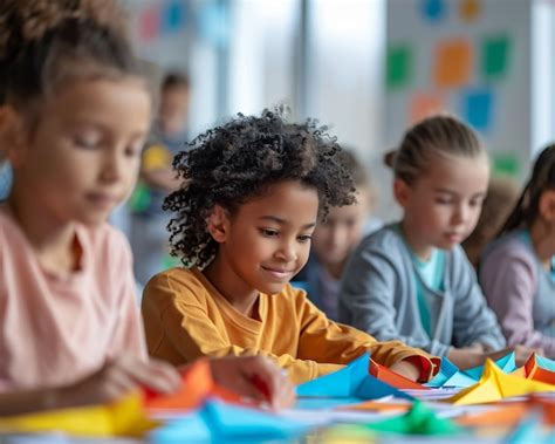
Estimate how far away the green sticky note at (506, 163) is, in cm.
467.6
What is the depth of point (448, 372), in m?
1.630
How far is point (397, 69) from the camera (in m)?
5.102
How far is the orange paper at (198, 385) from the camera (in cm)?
113.9
